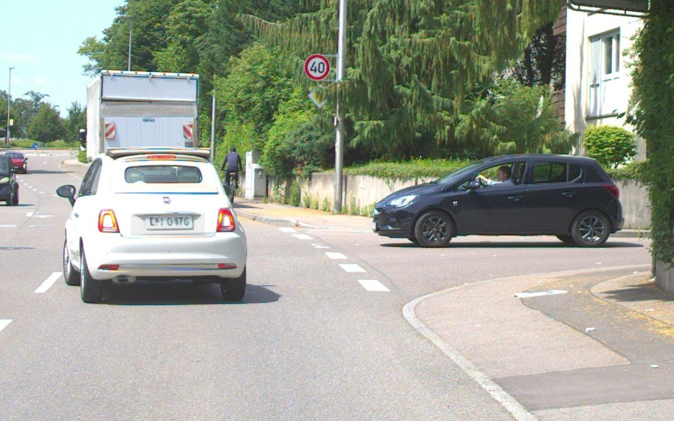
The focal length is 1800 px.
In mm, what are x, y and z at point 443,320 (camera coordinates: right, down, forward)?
(943, 971, 15964)

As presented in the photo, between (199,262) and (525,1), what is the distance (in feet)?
83.4

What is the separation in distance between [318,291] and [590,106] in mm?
30423

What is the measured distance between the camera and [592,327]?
1445cm

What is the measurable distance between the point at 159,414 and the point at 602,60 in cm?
3832

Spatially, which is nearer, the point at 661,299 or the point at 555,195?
the point at 661,299

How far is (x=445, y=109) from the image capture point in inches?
1562

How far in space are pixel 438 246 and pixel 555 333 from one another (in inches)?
559

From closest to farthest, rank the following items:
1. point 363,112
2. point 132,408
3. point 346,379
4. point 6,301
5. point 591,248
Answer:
point 132,408, point 346,379, point 6,301, point 591,248, point 363,112

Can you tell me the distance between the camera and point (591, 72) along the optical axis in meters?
48.5

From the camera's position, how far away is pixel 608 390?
11032 mm

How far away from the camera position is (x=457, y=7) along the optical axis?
44.1m

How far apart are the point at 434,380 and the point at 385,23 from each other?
27.3m

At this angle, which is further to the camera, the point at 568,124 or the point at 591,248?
the point at 568,124

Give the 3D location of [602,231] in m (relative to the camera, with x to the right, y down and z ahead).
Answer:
(4.21, 0.33, 28.56)

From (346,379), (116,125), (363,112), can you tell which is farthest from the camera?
(116,125)

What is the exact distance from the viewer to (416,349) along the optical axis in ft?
45.3

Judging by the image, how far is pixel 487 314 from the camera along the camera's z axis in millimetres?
16070

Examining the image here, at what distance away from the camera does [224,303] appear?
1765 cm

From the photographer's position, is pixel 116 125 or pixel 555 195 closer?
pixel 555 195

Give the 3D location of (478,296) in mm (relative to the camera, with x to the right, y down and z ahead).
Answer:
(1449, 876, 18413)

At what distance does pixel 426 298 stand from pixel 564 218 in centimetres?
1021

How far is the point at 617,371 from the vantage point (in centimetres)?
1205
